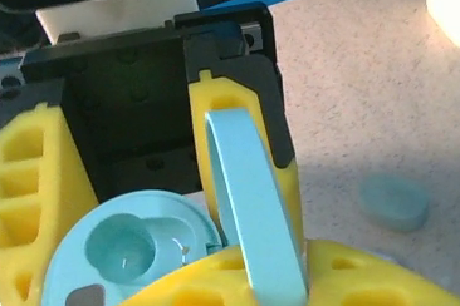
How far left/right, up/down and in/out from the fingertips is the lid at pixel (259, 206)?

Left 1 centimeter / up 2 centimeters / back 0 centimeters.

